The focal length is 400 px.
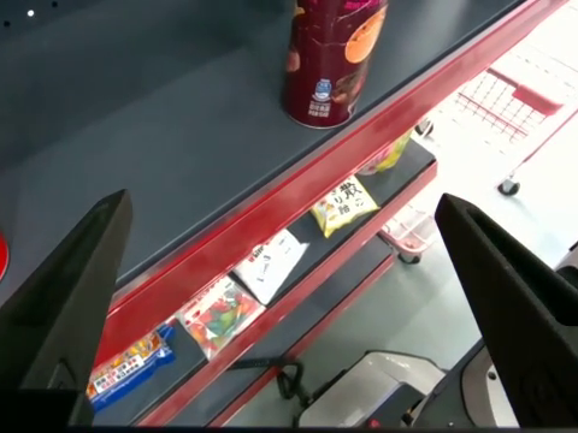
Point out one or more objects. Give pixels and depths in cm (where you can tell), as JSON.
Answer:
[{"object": "red shelf lip", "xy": [270, 229], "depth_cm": 31.7}, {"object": "wire cart", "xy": [524, 108]}]

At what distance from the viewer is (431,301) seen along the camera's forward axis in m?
1.316

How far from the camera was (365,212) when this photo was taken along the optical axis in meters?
0.788

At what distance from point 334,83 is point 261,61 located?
0.104 metres

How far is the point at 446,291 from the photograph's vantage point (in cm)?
134.2

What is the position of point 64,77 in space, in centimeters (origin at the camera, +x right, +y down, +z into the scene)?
(-20.6, -12.7, 34.4)

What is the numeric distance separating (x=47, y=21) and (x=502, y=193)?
1.597 m

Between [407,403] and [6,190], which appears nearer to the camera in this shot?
[6,190]

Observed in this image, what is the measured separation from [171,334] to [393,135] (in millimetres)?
461

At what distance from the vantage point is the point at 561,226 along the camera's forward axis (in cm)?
154.5

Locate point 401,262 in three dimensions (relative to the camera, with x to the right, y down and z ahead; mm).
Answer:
(370, 158, 1360)

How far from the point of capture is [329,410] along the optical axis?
0.909m

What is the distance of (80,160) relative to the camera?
0.299m

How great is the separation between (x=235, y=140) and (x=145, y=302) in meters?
0.147

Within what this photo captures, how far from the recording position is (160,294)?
263 millimetres

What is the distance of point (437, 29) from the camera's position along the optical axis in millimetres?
420

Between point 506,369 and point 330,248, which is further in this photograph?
point 330,248

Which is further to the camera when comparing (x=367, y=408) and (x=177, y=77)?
(x=367, y=408)
